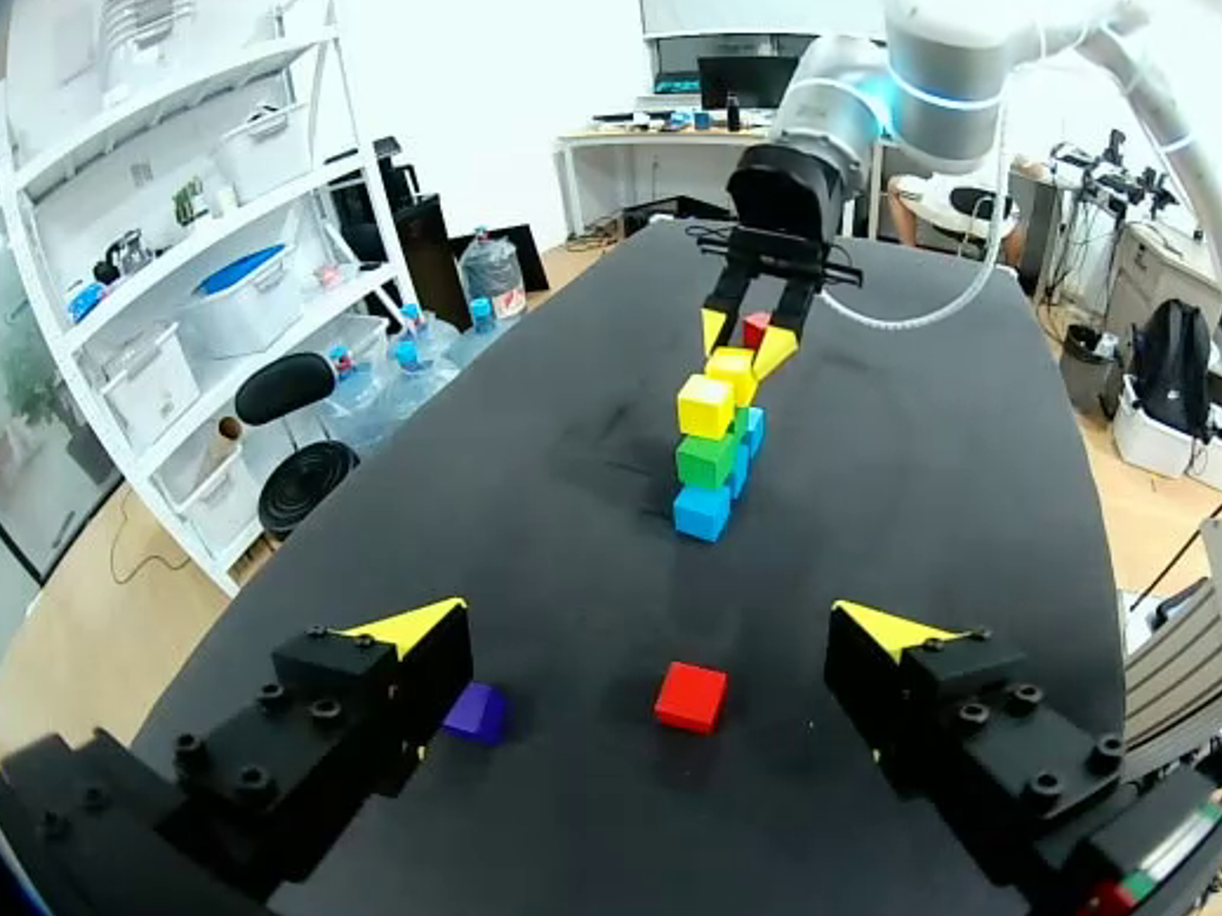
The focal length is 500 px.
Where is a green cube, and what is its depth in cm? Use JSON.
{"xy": [705, 462], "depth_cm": 32.4}
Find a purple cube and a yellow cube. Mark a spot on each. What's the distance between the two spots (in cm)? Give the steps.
Purple cube: at (474, 717), depth ≈ 22.5 cm
Yellow cube: at (705, 403), depth ≈ 32.0 cm
Difference in the image plane ≈ 21.8 cm
Depth difference = 32.0 − 22.5 = 9.5 cm
Total distance = √(difference in the image plane² + depth difference²) = √(21.8² + 9.5²) = 23.8 cm
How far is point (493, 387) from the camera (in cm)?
51.8
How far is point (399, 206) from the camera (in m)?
1.72
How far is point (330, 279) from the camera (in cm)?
144.9
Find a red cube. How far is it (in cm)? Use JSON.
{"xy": [688, 700], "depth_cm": 22.8}
